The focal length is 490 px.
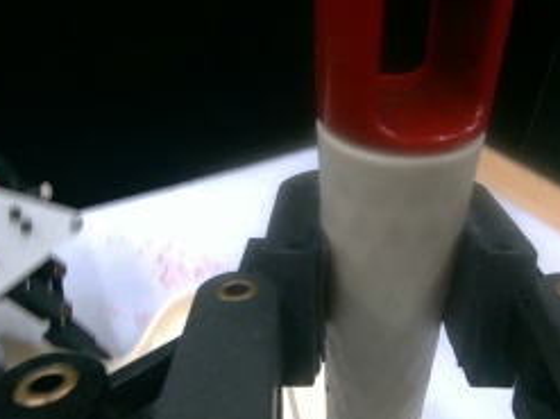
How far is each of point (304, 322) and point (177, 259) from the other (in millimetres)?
326

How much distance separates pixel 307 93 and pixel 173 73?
36.9 cm

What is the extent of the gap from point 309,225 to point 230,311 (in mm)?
23

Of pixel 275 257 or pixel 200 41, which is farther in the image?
pixel 200 41

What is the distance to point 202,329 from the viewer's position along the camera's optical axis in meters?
0.066

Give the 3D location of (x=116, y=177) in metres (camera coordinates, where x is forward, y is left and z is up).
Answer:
(1.215, 0.380, 0.076)

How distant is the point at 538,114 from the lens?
4.281 feet

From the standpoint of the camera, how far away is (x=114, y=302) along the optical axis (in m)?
0.359

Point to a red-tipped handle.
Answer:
(413,30)

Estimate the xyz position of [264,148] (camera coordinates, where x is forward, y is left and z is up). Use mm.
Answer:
(1367, 40, 169)

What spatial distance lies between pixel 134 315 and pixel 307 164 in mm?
246

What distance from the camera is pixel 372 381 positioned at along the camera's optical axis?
0.094 m

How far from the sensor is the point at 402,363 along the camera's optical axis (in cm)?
9.2

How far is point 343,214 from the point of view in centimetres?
7.8

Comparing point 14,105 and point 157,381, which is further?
point 14,105

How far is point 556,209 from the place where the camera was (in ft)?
1.541

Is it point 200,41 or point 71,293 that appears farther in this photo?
point 200,41

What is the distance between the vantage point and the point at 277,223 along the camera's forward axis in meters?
0.087
